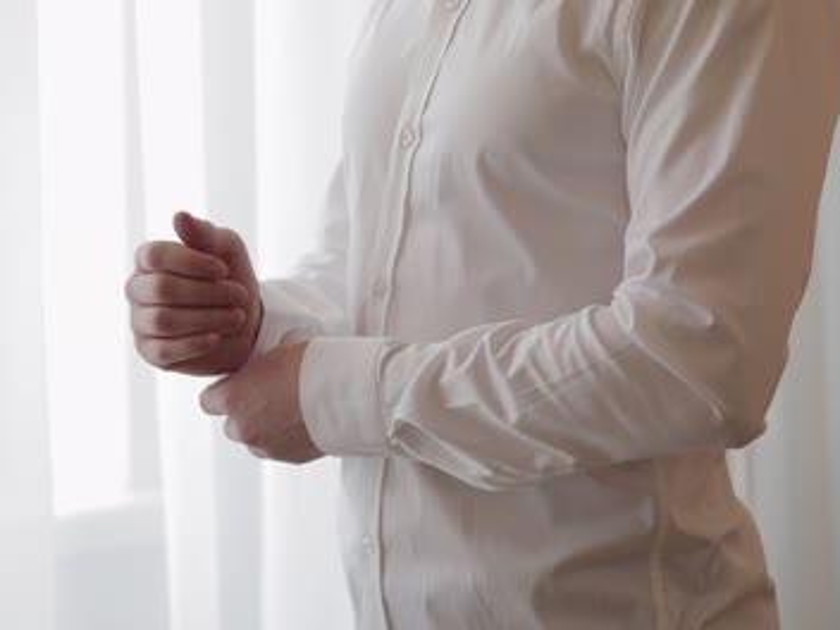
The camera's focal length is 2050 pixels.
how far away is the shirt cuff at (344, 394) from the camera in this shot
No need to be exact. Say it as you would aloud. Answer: One hundred forty-three centimetres
